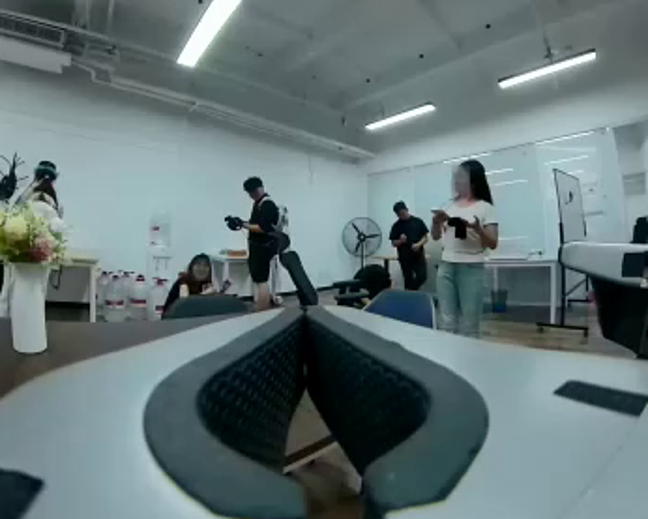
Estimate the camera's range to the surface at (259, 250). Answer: Its depth is about 10 feet.
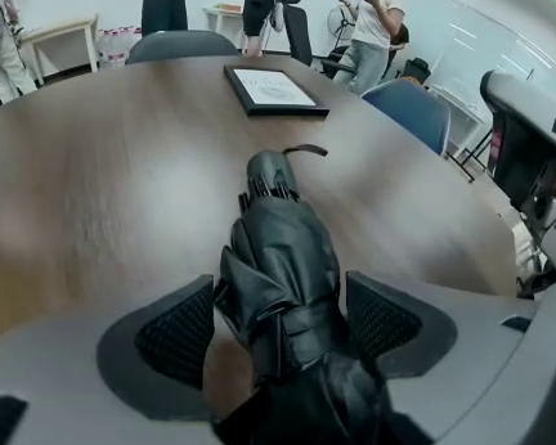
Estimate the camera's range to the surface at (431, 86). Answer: Its depth is about 7 feet.
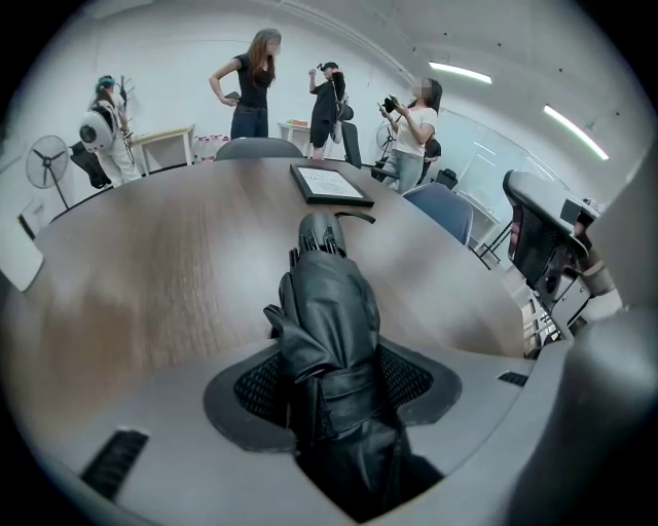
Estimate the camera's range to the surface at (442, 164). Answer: Its depth is about 10 feet.
